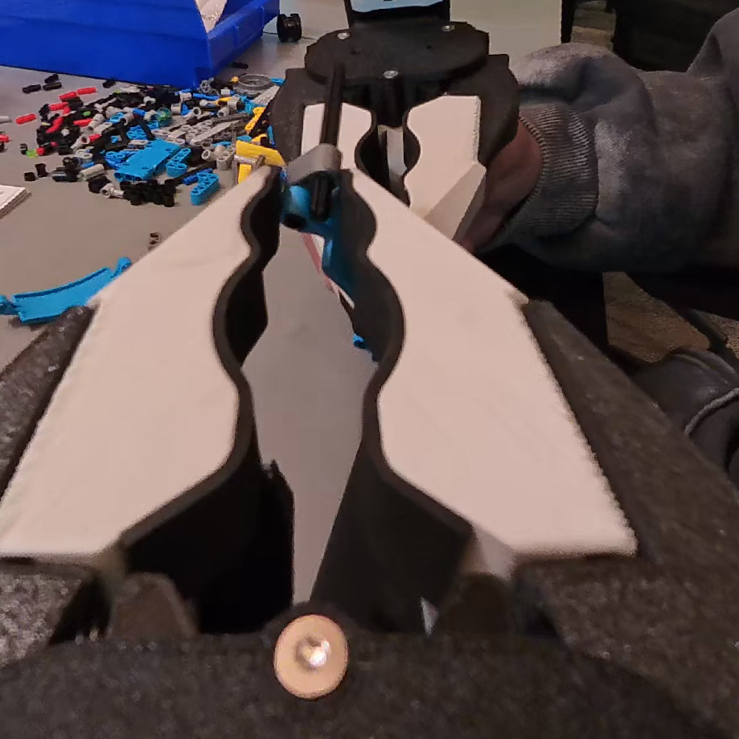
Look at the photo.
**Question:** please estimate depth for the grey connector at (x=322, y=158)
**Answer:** 13.6 centimeters

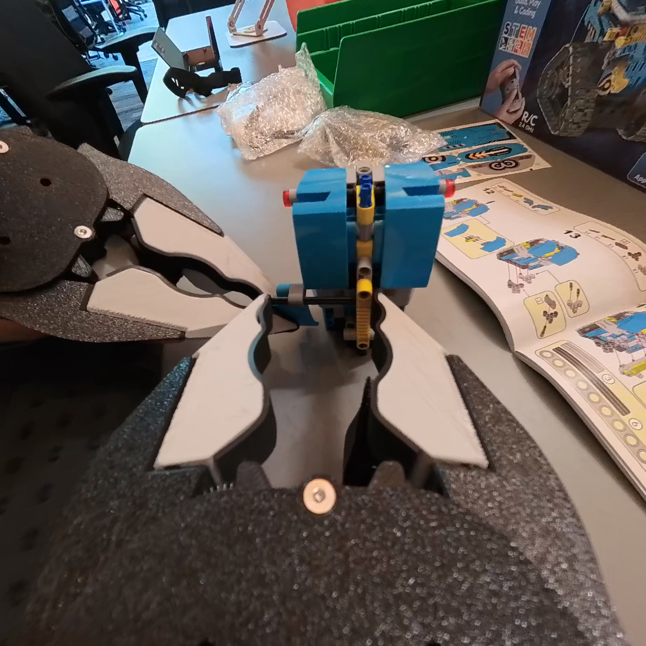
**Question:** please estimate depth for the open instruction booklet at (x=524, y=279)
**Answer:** 20.0 centimeters

